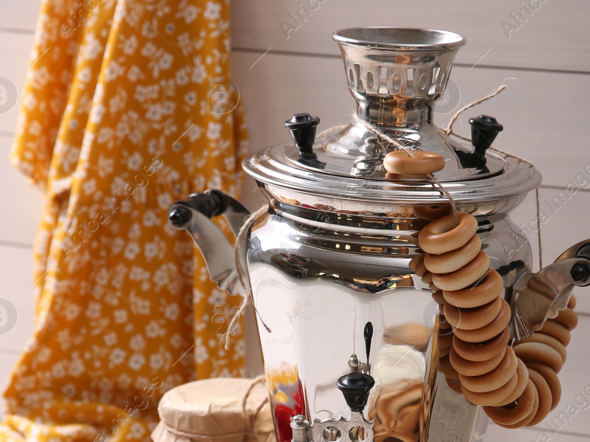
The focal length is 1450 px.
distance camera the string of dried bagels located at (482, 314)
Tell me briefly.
109.4 cm or so.

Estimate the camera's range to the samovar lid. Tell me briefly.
117.0 cm or so.

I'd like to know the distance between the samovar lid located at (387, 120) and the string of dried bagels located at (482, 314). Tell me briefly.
19.1 cm

